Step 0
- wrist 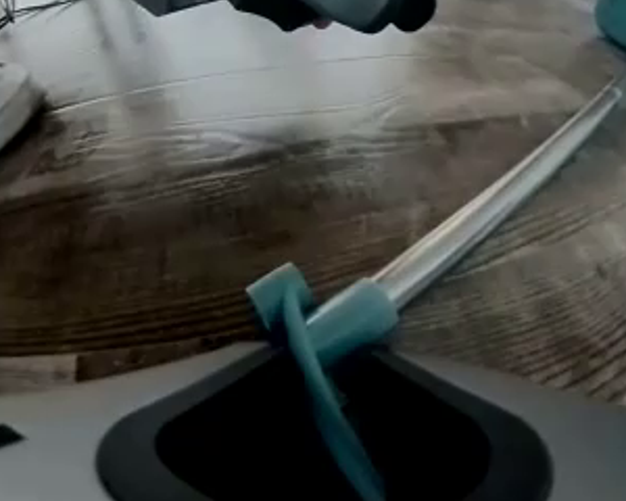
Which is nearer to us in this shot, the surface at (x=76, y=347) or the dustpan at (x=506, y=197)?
the surface at (x=76, y=347)
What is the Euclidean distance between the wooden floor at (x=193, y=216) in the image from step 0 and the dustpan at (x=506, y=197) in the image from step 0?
16.4cm
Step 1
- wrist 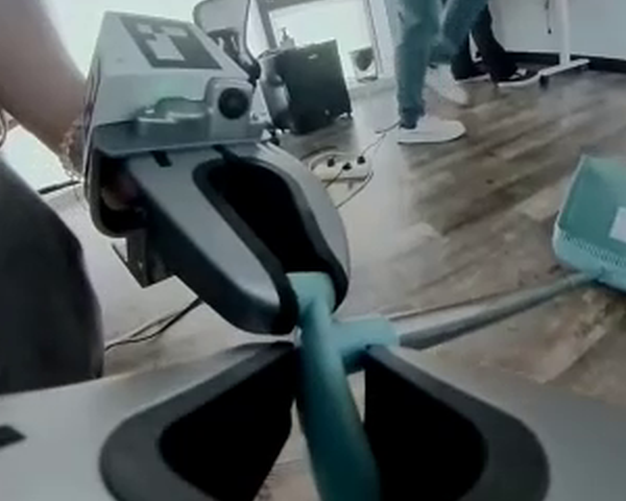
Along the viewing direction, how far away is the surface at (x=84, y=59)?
196.6cm
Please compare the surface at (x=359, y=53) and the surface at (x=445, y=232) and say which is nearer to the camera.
the surface at (x=445, y=232)
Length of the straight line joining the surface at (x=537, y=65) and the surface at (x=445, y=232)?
226.3cm
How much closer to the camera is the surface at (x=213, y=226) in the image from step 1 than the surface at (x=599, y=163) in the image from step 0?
4.8cm
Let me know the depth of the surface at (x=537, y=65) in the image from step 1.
185.8cm
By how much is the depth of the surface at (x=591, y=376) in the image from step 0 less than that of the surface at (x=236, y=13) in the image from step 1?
146.2cm
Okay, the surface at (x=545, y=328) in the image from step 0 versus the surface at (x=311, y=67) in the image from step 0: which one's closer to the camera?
the surface at (x=545, y=328) in the image from step 0
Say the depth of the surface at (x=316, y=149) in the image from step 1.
154.7cm
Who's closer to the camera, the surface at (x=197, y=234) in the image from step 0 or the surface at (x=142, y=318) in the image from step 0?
the surface at (x=142, y=318) in the image from step 0
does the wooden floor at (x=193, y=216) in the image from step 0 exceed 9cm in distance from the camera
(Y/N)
Y
